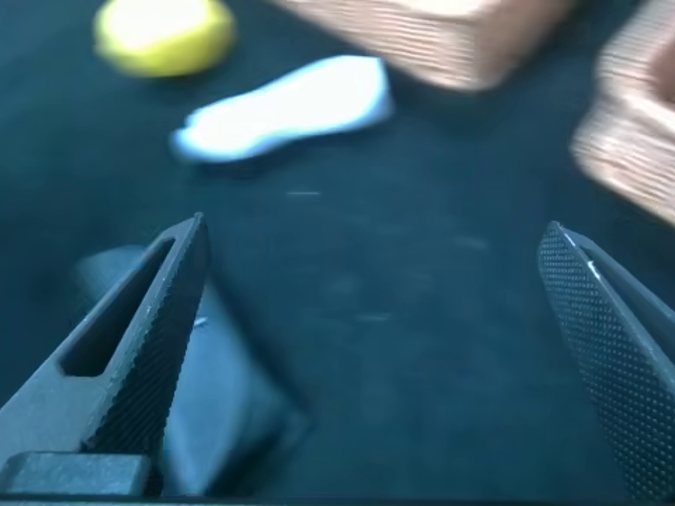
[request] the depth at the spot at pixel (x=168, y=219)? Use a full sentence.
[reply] The spot at pixel (x=168, y=219) lies at roughly 346 millimetres from the camera.
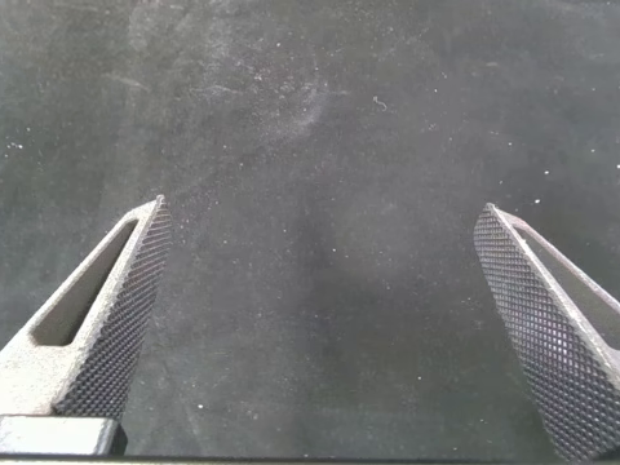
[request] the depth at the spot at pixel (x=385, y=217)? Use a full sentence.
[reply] The spot at pixel (x=385, y=217) lies at roughly 222 millimetres from the camera.
